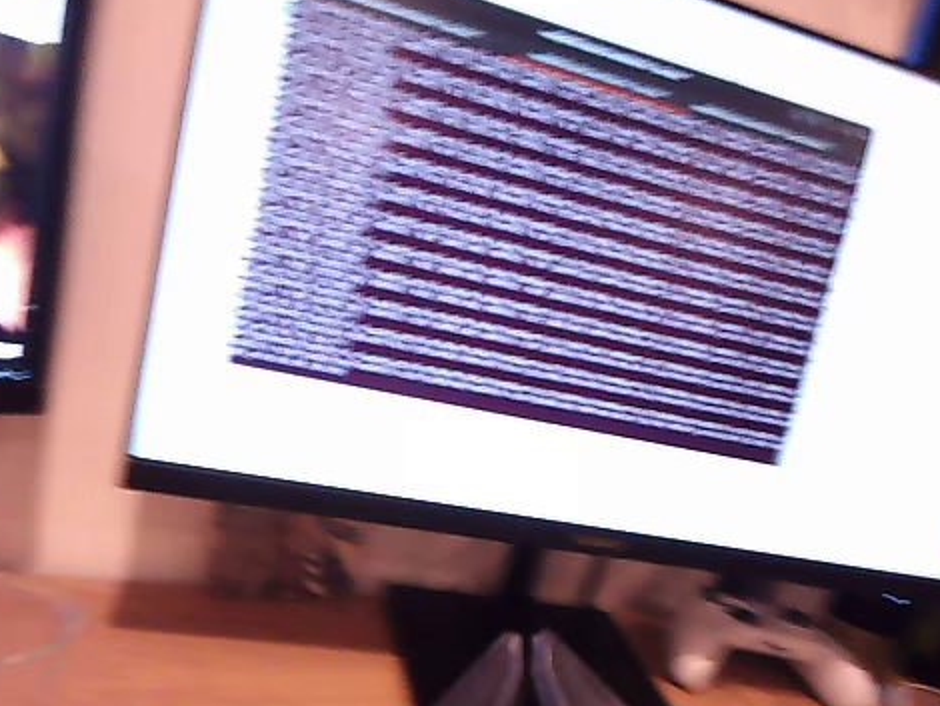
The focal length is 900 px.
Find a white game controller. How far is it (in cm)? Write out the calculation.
Position in the image: (719, 623)
Edge pixels: (673, 633), (860, 667)
Span in the image = √((860 − 673)² + (667 − 633)²) = 190 px
Real span ≈ 14.3 cm
Distance from the camera = focal length × real span ÷ span in the image = 900 × 14.3 ÷ 190 = 67.7 cm
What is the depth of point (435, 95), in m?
0.469
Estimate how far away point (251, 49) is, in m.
0.440
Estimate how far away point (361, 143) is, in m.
0.463
